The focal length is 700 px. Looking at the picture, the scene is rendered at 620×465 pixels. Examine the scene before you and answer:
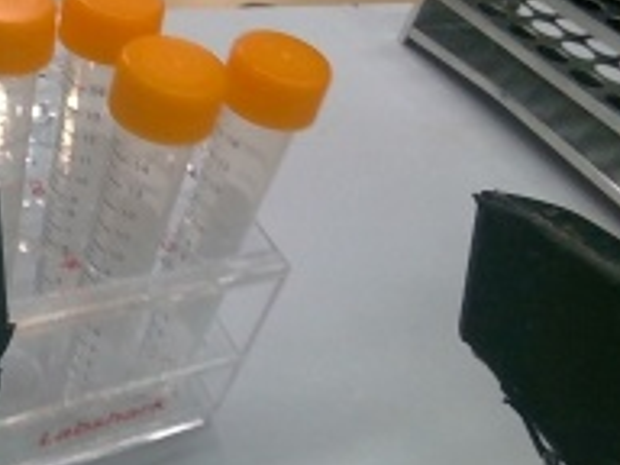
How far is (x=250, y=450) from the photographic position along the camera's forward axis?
0.697 ft

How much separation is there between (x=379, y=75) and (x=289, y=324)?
0.213m

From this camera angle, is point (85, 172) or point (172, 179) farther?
point (85, 172)

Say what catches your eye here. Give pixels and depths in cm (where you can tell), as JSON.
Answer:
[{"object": "metal rack", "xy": [611, 46]}, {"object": "tubes", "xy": [166, 143], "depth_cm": 12.3}]

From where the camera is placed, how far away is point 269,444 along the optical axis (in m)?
0.216

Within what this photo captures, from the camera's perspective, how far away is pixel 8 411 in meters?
0.154

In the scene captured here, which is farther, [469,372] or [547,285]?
[469,372]

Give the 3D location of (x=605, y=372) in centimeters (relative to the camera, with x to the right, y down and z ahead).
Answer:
(3.3, 1.6, 8.9)

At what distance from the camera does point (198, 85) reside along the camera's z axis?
122 millimetres

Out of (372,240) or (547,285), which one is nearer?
(547,285)

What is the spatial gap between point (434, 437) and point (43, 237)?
0.496ft

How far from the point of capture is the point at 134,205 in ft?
0.450

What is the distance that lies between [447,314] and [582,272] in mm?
201

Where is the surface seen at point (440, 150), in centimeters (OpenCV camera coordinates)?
(6.5, -4.3, 38.3)

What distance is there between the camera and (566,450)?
0.095m

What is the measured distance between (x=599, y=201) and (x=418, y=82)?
116 millimetres

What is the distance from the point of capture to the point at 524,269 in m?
0.102

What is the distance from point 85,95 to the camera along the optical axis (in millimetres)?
142
